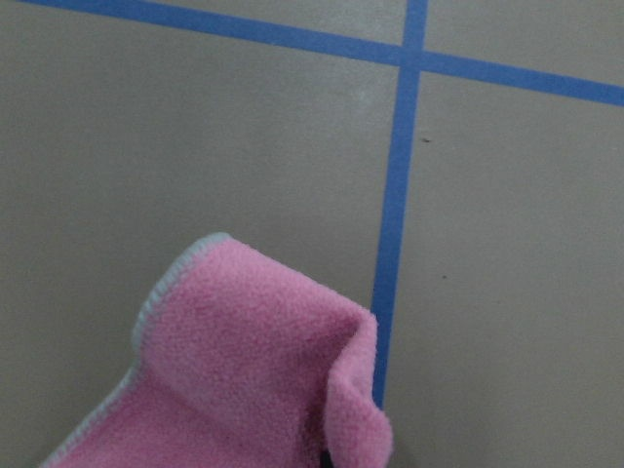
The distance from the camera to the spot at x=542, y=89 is 22cm.
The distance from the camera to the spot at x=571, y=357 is 20cm.
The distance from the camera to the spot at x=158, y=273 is 19cm.
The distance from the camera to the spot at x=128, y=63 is 20cm.
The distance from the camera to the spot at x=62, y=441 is 18cm.
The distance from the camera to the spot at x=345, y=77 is 21cm.
